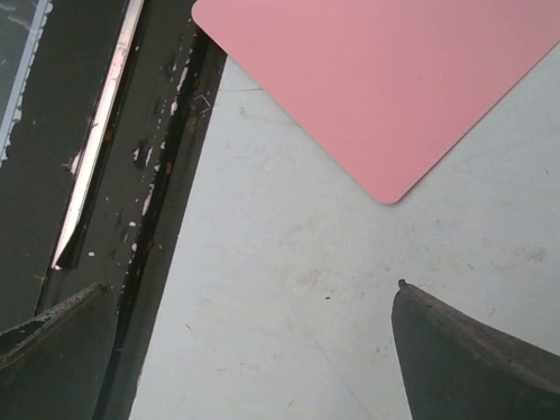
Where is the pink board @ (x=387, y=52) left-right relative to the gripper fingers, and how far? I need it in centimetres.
right 10.2

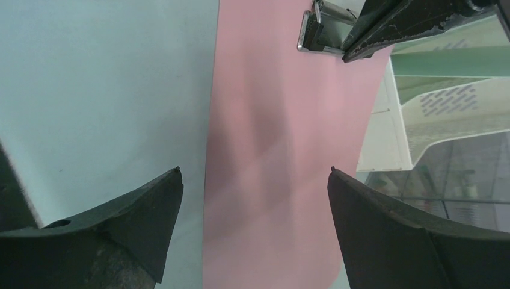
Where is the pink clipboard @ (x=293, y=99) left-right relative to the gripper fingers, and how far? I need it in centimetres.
right 2.6

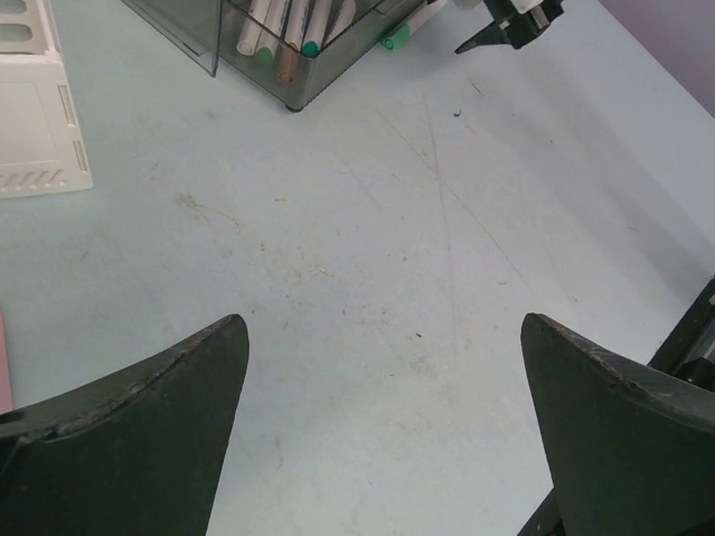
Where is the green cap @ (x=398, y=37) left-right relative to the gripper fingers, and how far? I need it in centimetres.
right 1.4

